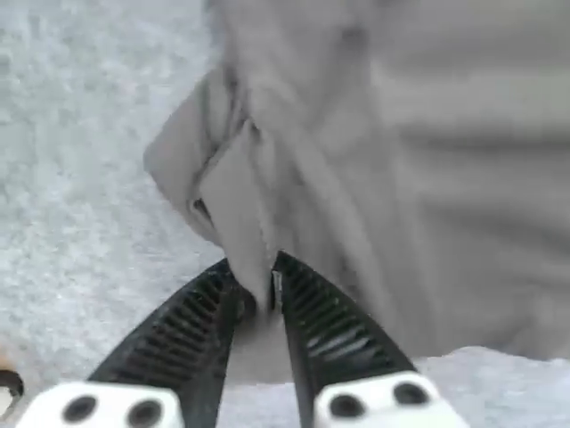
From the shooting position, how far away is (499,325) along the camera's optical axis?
16.4 centimetres

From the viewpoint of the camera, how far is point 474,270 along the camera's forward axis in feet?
0.51

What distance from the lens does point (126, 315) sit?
18.3 cm

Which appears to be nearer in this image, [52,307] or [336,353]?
[336,353]

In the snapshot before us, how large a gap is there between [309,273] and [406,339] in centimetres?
7.5

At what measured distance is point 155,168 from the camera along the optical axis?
0.14 m

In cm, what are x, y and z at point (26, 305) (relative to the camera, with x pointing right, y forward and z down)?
(-11.4, 18.3, 4.3)

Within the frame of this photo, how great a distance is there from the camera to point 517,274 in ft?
0.51

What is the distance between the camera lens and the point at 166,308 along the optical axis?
0.334 ft

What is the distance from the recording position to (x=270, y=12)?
0.12 metres

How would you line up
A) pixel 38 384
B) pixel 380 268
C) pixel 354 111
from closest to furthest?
pixel 354 111
pixel 380 268
pixel 38 384

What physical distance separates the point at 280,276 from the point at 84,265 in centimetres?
9.4

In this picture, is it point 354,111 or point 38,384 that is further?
point 38,384

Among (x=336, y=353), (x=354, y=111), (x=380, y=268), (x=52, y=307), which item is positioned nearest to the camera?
(x=336, y=353)

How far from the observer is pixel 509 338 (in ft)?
0.55

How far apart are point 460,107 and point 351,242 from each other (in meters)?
0.06

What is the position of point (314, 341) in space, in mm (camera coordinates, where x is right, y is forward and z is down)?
(8, 94, 31)

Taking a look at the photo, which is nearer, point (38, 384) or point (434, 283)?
point (434, 283)

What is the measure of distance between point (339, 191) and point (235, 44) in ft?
0.19

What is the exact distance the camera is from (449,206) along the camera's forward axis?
14.4cm

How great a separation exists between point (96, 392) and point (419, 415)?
58mm

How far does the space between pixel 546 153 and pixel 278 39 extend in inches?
3.69

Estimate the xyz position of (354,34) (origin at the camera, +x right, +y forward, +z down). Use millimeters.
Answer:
(22, 120, -52)
